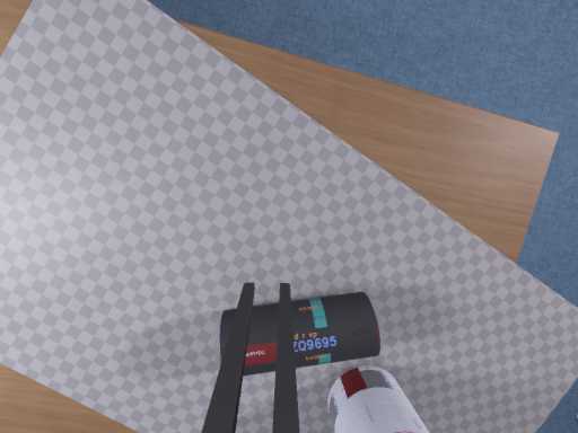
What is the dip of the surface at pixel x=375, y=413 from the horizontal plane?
90 degrees
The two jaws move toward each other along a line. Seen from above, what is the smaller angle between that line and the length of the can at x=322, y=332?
7 degrees
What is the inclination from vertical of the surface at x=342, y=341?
84 degrees
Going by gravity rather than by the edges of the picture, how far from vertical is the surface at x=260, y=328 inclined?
45 degrees
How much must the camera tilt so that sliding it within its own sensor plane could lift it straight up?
82 degrees
